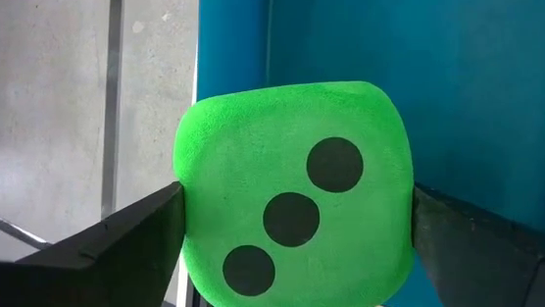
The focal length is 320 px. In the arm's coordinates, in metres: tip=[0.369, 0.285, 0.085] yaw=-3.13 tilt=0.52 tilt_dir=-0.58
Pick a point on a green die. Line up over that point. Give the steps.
Green die: pixel (292, 157)
Going straight down, the gripper lands at: (297, 192)
Gap right in the image ≈ 0.002 m
Gap up in the image ≈ 0.014 m
Image right, in the arm's axes = (cos(yaw), sin(yaw)) = (cos(-3.13), sin(-3.13)) = (-1.000, -0.012)
Image up, in the arm's axes = (-sin(yaw), cos(yaw)) = (0.012, -1.000)
Move = gap right × image right + gap up × image up = 0.002 × (-1.000, -0.012) + 0.014 × (0.012, -1.000) = (-0.002, -0.014) m
New position = tip + move = (0.369, 0.285) + (-0.002, -0.014) = (0.367, 0.271) m
Length of the move = √((-0.002)² + (-0.014)²) = 0.014 m
Lined up to begin with (within 0.02 m)? 0.014 < 0.02, so yes
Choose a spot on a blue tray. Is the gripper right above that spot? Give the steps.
Blue tray: pixel (452, 29)
Going straight down, the gripper lands at: (297, 192)
Gap right in the image ≈ 0.052 m
Gap up in the image ≈ 0.071 m
Image right, in the arm's axes = (cos(yaw), sin(yaw)) = (cos(-3.13), sin(-3.13)) = (-1.000, -0.012)
Image up, in the arm's axes = (-sin(yaw), cos(yaw)) = (0.012, -1.000)
Move = gap right × image right + gap up × image up = 0.052 × (-1.000, -0.012) + 0.071 × (0.012, -1.000) = (-0.051, -0.072) m
New position = tip + move = (0.369, 0.285) + (-0.051, -0.072) = (0.318, 0.213) m
Length of the move = √((-0.051)² + (-0.072)²) = 0.088 m
Lined up (within 0.02 m)? 0.088 ≥ 0.02, so no
